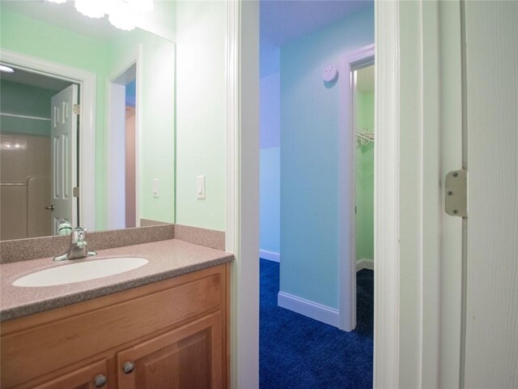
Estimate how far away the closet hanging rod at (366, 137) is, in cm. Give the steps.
Endpoints: (356, 135), (374, 137)
Physical size ≈ 24.1 cm
Size in the image = √((374 - 356)² + (137 - 135)²) = 18 px
Focal length ≈ 250 px
Depth = focal length × physical size / size in the image = 250 × 24.1 / 18 = 334.7 cm
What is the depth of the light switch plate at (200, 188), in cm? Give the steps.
Endpoints: (200, 175), (201, 199)
Physical size ≈ 12.6 cm
Size in the image = √((201 - 200)² + (199 - 175)²) = 24 px
Depth = focal length × physical size / size in the image = 250 × 12.6 / 24 = 131.2 cm
